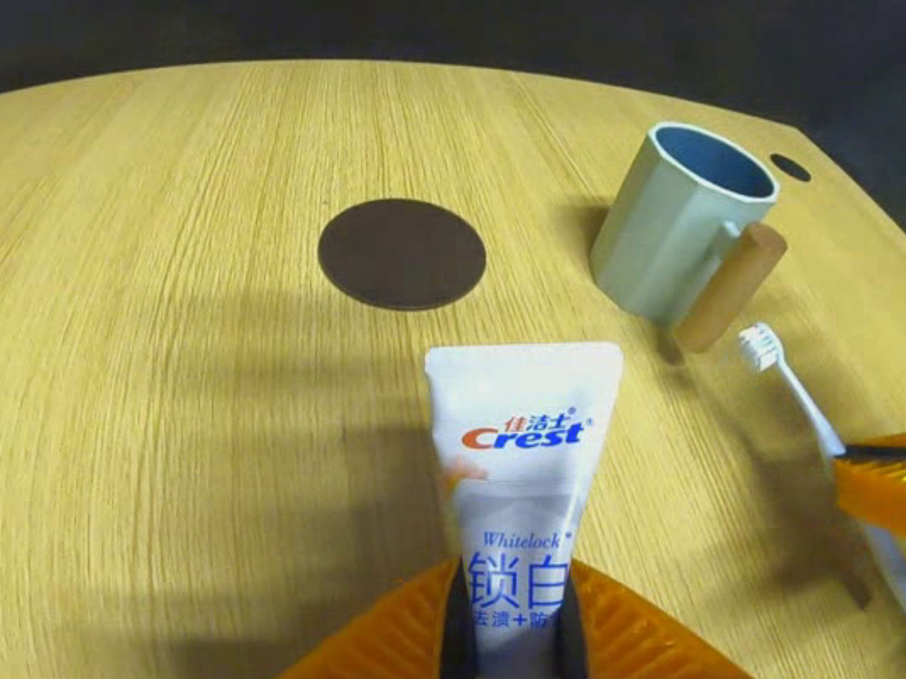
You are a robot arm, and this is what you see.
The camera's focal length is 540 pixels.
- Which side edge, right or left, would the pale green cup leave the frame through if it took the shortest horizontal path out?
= right
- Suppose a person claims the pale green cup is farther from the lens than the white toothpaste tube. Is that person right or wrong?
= right
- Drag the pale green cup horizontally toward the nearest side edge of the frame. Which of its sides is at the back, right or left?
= left
